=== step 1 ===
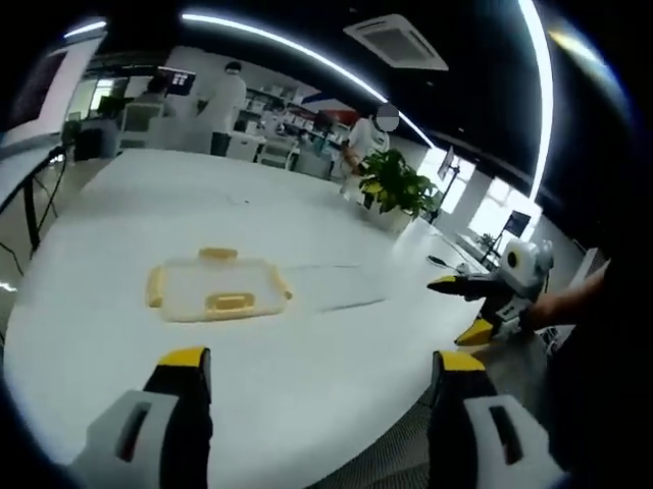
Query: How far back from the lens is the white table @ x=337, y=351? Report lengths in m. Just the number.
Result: 0.27
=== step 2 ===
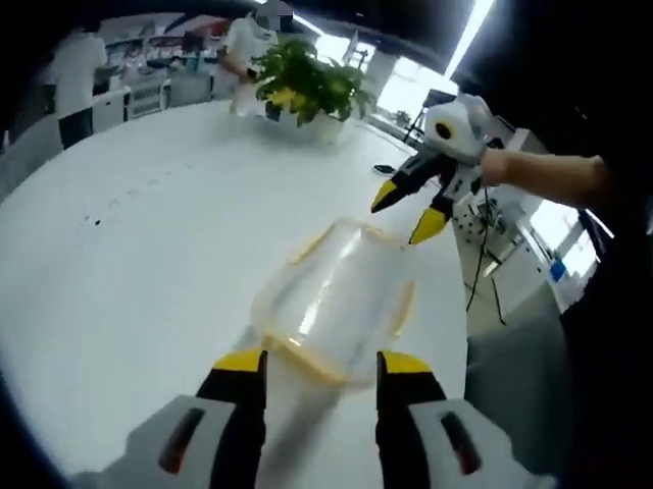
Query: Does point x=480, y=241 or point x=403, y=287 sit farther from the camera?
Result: point x=480, y=241
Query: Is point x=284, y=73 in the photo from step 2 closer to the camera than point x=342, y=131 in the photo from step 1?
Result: yes
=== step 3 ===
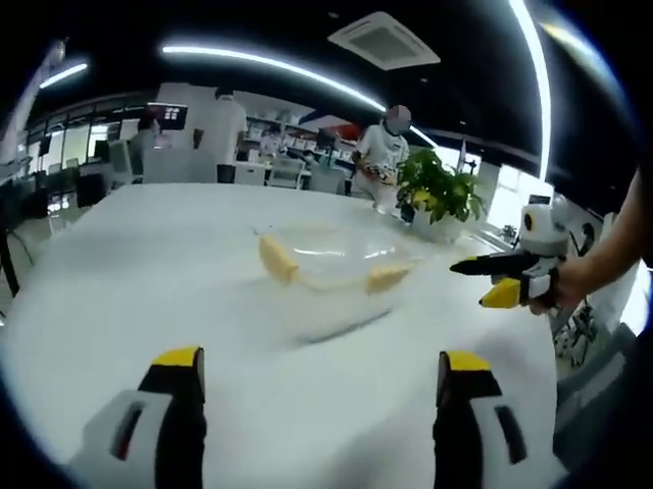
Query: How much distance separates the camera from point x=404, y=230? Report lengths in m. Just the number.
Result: 0.75
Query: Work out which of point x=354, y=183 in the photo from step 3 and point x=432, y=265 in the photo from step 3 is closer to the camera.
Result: point x=432, y=265 in the photo from step 3
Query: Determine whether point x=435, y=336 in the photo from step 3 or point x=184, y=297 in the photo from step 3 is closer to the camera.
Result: point x=184, y=297 in the photo from step 3
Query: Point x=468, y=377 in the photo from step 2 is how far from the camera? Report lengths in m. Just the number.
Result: 0.25
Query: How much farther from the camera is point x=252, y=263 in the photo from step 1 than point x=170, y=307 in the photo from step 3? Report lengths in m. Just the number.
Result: 0.18
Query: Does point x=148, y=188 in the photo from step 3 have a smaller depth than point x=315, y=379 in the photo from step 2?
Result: no
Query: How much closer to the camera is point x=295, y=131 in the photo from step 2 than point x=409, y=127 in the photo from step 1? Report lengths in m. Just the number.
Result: 4.44
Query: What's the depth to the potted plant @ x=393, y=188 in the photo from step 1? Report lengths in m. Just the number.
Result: 0.79
